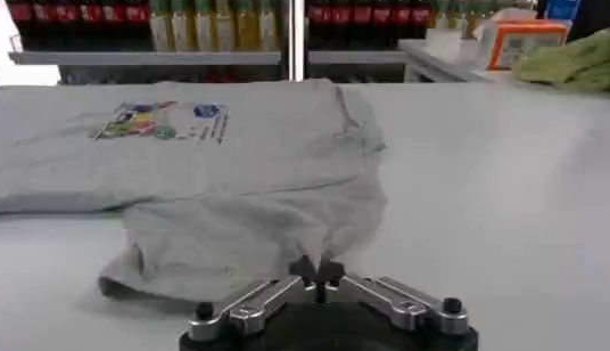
Say the depth of the surface at column 346, row 171. In centimetres, please. Round it. Leave out the unit.
35
what is the distance from camera to the surface at column 247, row 187 minus the distance to the surface at column 117, row 225
In centimetres, please. Round it. Leave out the unit.
4
Q: distance between the surface at column 563, row 242 and the surface at column 470, row 14 (centimetres)? Round it. Leave out the unit.
133
